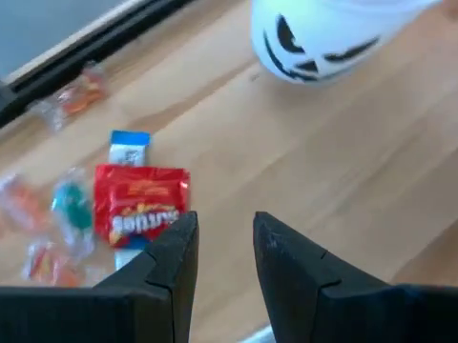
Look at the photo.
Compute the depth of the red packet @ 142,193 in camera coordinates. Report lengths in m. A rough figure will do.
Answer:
0.26 m
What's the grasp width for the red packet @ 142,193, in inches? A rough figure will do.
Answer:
3 in
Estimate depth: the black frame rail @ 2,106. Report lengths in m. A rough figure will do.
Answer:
0.27 m
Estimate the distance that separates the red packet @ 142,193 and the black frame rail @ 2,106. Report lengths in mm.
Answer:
148 mm
